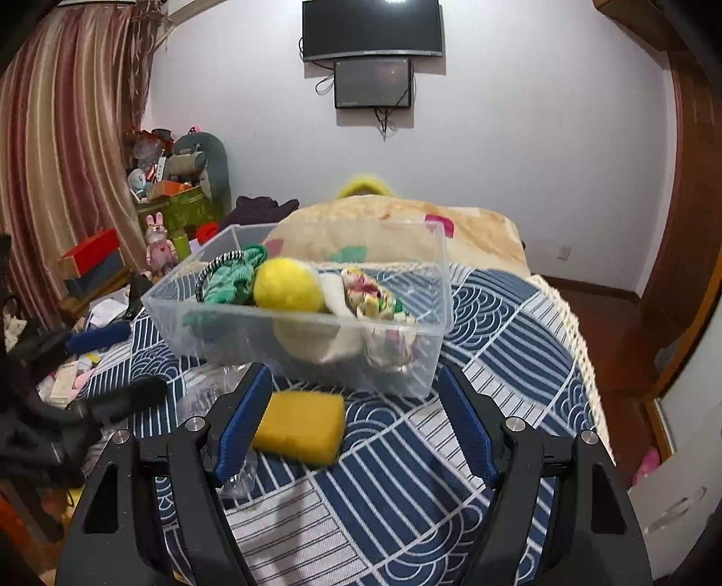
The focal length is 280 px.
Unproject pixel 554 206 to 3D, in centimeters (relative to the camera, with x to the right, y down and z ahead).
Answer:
(117.8, -54.6, 124.8)

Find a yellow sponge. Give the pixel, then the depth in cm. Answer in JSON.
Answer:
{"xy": [300, 426], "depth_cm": 14.6}

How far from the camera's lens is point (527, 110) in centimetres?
100.2

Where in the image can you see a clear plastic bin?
[406, 352]

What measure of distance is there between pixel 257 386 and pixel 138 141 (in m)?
2.187

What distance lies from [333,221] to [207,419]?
0.830ft

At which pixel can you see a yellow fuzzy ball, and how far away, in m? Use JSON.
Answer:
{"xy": [287, 286], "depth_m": 0.164}

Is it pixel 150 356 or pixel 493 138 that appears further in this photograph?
pixel 493 138

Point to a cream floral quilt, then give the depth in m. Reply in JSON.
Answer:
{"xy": [393, 235], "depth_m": 0.286}

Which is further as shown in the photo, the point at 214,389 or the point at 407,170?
the point at 407,170

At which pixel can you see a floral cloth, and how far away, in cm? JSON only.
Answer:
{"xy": [375, 300], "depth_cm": 17.5}

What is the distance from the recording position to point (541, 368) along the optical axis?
17.5cm

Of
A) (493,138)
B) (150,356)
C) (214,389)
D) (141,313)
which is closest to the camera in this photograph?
(214,389)

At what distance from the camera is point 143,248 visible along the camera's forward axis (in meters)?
1.400

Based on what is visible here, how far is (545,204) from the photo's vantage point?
126.2 cm

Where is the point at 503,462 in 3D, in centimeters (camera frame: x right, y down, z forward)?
(4.2, 4.5, 6.0)

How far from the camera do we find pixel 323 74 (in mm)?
1146

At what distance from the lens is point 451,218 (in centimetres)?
74.1

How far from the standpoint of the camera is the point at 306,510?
12.6 cm

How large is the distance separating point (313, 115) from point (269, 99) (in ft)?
1.011

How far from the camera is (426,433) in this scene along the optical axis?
16.5cm

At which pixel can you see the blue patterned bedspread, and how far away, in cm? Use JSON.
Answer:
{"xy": [497, 361], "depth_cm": 19.3}

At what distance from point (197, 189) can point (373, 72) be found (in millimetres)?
1193
